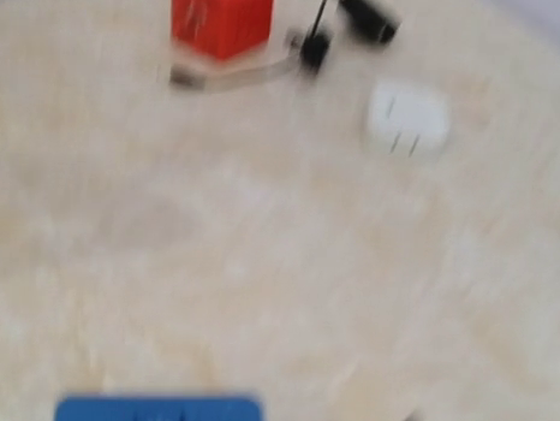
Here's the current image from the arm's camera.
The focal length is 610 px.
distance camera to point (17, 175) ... 0.358 m
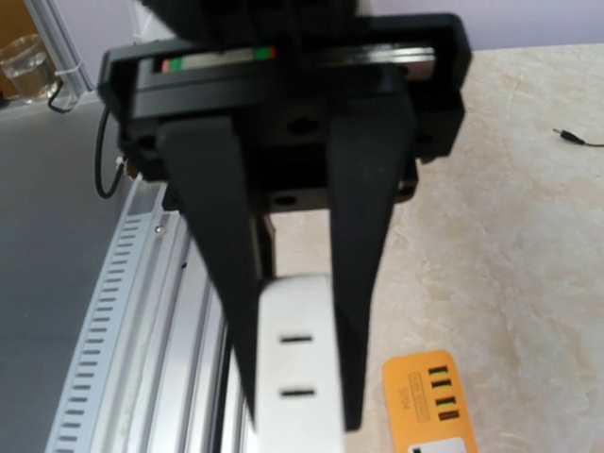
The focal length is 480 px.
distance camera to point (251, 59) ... 0.114 m
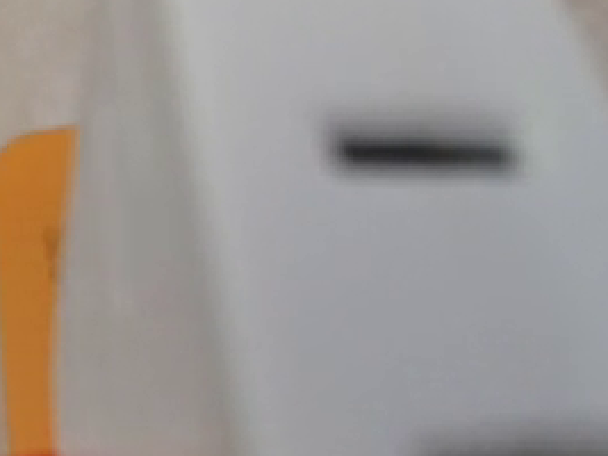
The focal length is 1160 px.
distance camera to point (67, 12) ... 0.264 m
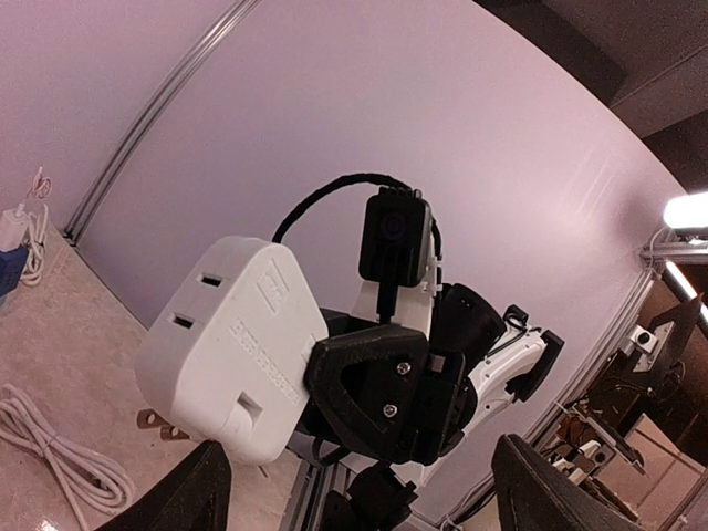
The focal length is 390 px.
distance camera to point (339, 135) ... 0.702 m
